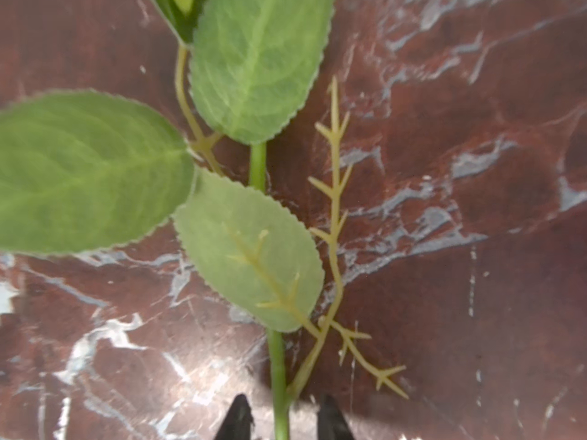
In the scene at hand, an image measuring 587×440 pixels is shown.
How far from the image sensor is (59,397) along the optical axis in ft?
0.369

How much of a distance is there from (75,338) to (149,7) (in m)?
0.111

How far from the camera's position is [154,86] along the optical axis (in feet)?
0.327

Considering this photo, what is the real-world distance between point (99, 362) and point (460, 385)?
0.126 meters

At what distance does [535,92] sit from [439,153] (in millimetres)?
29

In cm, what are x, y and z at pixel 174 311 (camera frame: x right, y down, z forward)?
(-4.2, 3.0, 10.6)

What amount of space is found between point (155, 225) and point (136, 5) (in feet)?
0.235

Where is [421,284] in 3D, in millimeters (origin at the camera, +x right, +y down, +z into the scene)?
(40, 19, 98)

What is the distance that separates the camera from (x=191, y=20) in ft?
0.281

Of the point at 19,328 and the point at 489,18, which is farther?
the point at 19,328

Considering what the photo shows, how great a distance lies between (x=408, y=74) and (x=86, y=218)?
0.093m

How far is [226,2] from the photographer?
75mm

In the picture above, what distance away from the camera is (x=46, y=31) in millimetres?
101

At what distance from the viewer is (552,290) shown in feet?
0.313

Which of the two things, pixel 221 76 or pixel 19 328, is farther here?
pixel 19 328

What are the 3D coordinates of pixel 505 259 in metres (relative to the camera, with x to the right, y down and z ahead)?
(0.064, 0.011, 0.096)

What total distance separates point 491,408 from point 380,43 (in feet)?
0.367

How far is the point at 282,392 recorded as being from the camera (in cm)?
10.4

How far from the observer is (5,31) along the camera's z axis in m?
0.102

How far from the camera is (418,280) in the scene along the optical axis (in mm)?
98
